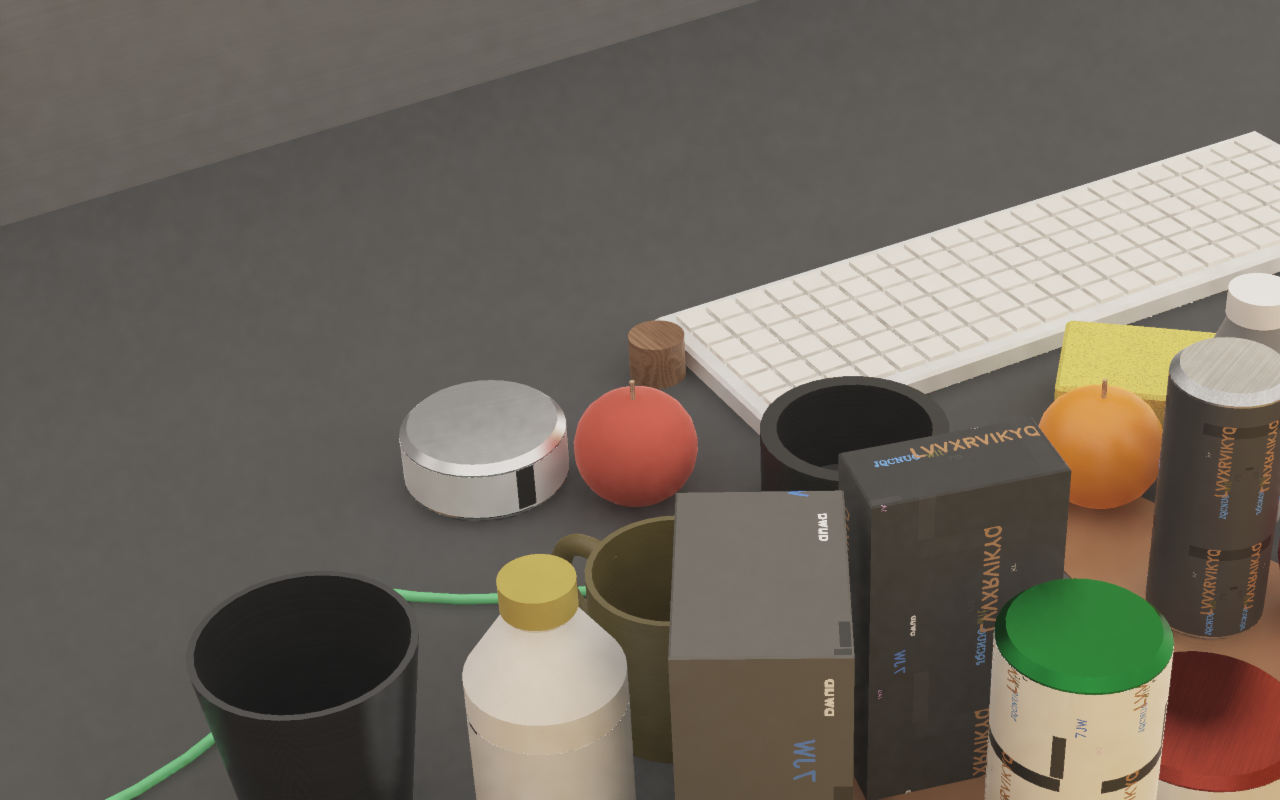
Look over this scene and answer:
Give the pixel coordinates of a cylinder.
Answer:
(657, 354)

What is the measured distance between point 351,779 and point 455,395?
318mm

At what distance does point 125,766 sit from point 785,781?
0.32 meters

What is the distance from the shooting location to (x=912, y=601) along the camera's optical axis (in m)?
0.85

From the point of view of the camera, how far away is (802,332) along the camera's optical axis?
3.902ft

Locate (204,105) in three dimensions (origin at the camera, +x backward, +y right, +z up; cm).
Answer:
(-141.2, -28.5, 19.2)

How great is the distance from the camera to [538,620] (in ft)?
2.62

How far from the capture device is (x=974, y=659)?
87.7cm

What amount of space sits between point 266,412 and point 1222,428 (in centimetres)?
52.1

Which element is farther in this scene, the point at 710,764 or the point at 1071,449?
the point at 1071,449

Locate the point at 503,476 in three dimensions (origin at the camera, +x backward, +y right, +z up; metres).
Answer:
(-1.067, -0.067, -0.038)

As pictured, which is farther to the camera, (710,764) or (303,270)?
(303,270)

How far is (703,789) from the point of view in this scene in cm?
78.9

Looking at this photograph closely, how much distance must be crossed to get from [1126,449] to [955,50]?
0.56 metres

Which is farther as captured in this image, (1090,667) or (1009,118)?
(1009,118)

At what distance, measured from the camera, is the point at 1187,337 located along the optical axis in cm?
112.6

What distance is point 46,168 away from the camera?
4.502 ft

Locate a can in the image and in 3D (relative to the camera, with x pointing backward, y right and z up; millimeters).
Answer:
[484, 450], at (-1076, -77, -25)

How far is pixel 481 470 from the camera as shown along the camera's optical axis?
1.06 meters
